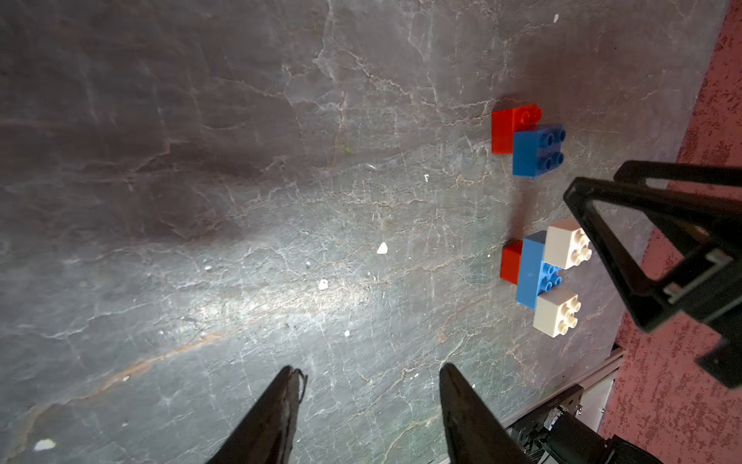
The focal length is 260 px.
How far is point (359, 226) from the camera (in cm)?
17.5
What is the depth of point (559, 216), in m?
0.307
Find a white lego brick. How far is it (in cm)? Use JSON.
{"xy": [557, 305], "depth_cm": 22.8}
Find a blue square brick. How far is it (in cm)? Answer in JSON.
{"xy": [537, 144], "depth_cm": 19.0}
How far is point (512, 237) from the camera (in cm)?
26.8
